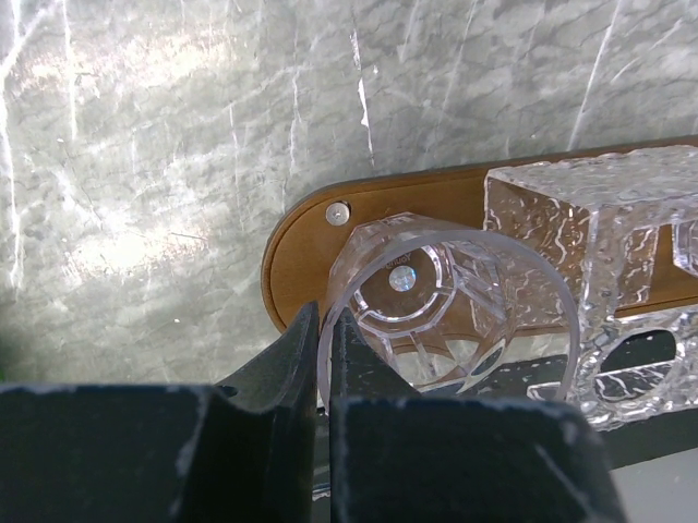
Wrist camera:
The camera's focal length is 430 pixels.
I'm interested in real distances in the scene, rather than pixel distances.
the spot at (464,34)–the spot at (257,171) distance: 125 millimetres
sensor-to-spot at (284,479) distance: 62 millimetres
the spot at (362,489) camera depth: 30 millimetres
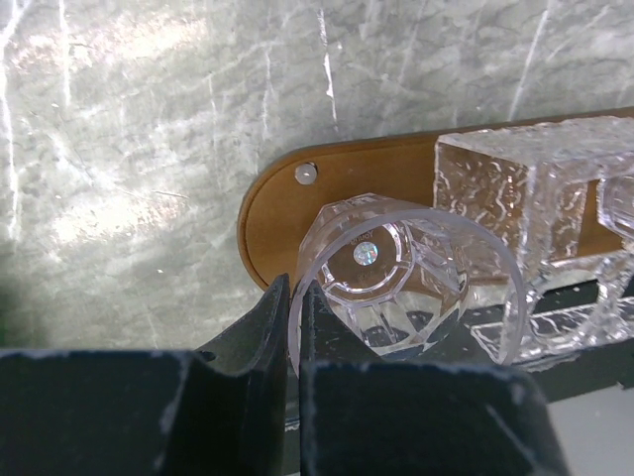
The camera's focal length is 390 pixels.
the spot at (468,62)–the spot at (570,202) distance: 108 millimetres
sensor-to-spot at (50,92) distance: 201 millimetres
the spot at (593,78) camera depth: 249 millimetres
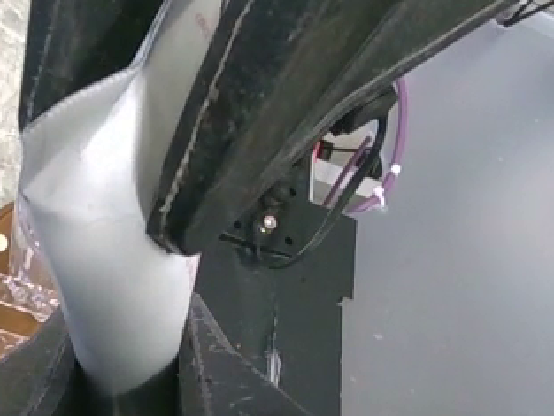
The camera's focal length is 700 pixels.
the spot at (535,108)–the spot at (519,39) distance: 85 millimetres
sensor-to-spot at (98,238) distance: 80 millimetres
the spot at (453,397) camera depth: 516 millimetres
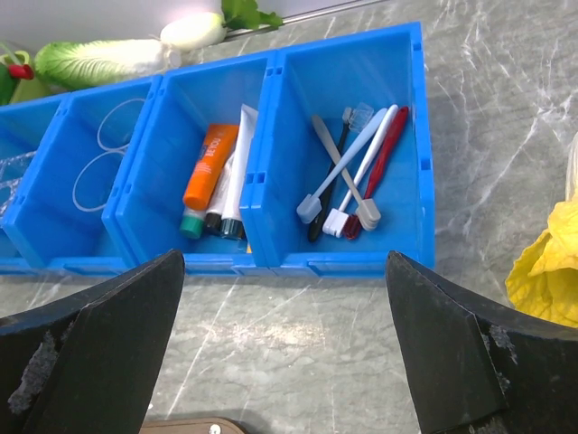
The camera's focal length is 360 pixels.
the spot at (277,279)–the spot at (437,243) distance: 174 millimetres
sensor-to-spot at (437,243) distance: 362 millimetres
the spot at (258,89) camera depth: 436 millimetres
